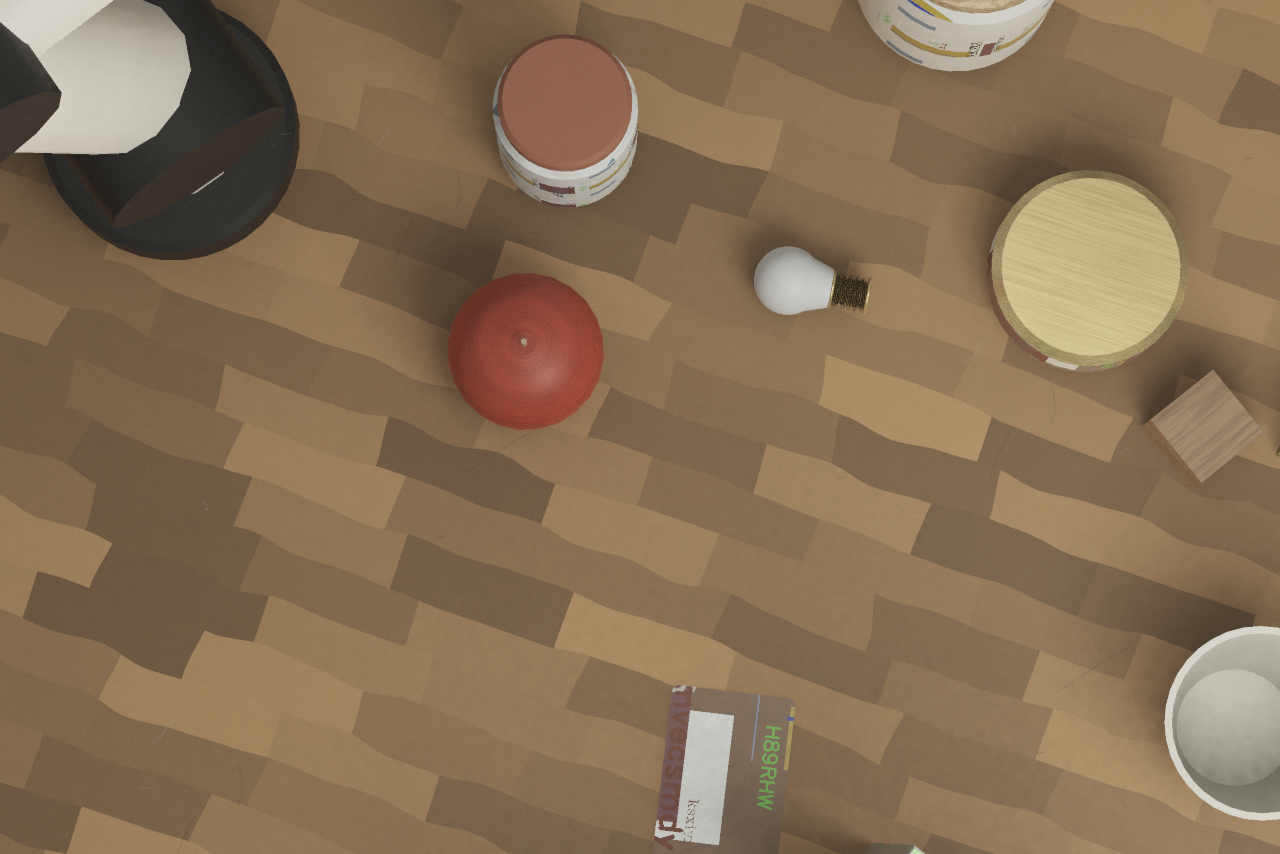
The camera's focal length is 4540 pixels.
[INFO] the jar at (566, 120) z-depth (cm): 188
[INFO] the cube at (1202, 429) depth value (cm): 195
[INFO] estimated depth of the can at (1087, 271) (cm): 195
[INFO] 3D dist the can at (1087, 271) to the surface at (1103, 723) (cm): 20
